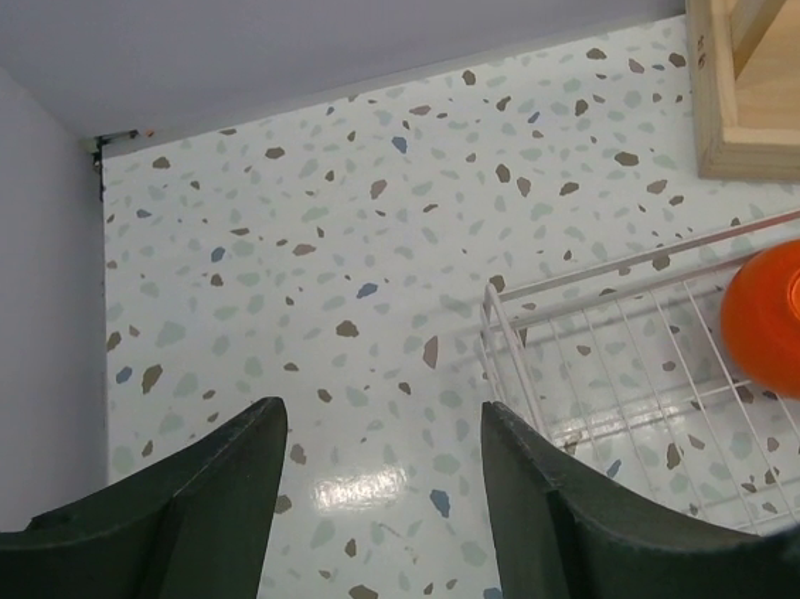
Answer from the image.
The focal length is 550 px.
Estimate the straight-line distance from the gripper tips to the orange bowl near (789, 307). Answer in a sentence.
I'd put it at 297 millimeters.
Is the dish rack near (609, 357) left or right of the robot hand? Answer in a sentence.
That's right.
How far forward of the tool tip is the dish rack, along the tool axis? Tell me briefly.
The dish rack: 188 millimeters.
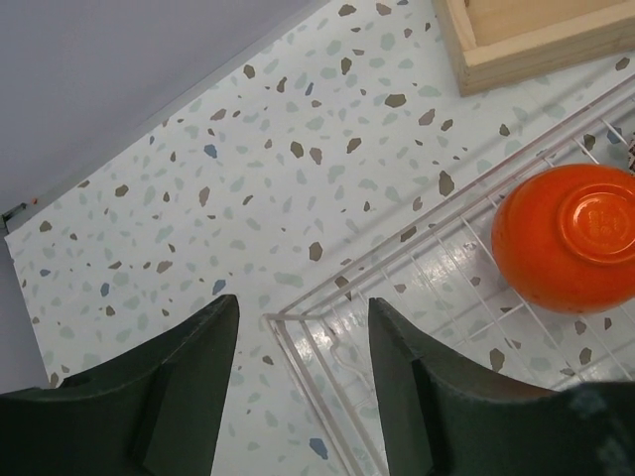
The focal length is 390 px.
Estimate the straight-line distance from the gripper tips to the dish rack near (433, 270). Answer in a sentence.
I'd put it at 233 millimeters.
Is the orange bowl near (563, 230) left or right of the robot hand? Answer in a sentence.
That's right.
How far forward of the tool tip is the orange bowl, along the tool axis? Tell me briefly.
The orange bowl: 78 millimeters.
